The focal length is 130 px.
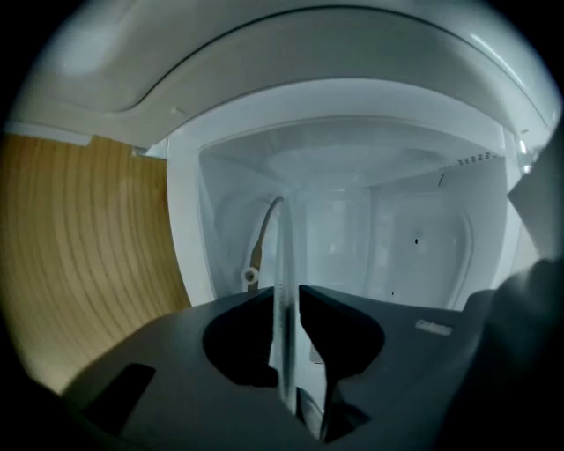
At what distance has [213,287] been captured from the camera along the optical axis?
7.0 centimetres

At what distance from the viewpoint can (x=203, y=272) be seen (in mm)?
69

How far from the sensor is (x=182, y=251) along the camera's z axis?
0.06 metres

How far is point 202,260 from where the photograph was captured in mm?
68

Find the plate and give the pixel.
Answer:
(283,265)

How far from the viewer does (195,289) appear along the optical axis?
0.247 feet

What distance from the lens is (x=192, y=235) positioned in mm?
66
